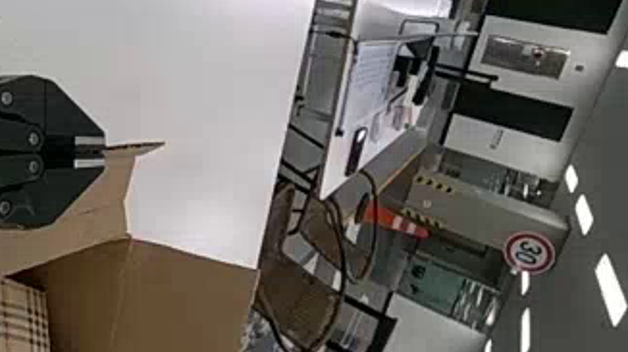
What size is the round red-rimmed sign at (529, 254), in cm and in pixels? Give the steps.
Actual span ≈ 42.0 cm
Edge pixels: (529, 233), (529, 272)
Span in pixels = 272 - 233 = 39 px
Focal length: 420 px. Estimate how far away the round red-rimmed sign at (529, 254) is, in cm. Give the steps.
Depth = focal length * actual span / span in pixels = 420 * 42.0 / 39 = 452.3 cm
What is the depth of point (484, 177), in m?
9.627
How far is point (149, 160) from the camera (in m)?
0.378
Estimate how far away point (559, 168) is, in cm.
883.6
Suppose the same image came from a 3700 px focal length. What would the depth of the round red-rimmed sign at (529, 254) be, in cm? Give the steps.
Depth = focal length * actual span / span in pixels = 3700 * 42.0 / 39 = 3984.6 cm
